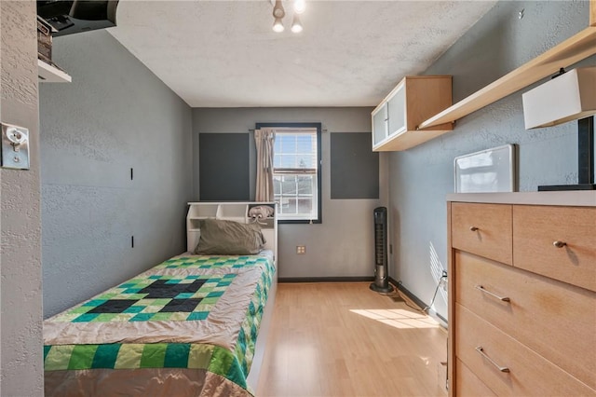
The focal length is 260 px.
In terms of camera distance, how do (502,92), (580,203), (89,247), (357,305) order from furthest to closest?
(357,305) → (89,247) → (502,92) → (580,203)

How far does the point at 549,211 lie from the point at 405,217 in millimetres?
2564

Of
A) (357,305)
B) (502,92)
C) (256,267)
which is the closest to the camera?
(502,92)

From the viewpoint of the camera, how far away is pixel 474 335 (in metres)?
1.04

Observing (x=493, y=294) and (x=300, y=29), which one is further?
(x=300, y=29)

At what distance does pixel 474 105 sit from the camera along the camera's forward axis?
5.66 feet

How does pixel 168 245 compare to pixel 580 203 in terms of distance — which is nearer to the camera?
pixel 580 203

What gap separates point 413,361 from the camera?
192 centimetres

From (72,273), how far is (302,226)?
2548 mm

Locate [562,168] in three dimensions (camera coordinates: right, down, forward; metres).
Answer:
(1.31, -0.15, 1.28)

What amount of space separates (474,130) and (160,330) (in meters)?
2.37

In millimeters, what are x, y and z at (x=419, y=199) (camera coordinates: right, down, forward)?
(1335, 15, 2834)

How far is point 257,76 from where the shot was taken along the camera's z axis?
272 cm

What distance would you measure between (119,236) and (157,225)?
63 cm

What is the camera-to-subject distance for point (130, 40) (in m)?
2.10

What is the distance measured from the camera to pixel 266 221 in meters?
3.48

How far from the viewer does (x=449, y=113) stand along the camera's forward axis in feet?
5.98

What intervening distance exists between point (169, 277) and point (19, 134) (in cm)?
181

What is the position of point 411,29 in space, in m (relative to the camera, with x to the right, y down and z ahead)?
(0.88, -1.31, 2.00)

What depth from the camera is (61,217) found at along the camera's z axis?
5.15 feet

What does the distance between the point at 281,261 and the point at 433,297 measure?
1.94 metres

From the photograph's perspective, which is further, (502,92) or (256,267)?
(256,267)

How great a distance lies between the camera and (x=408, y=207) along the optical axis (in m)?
3.12
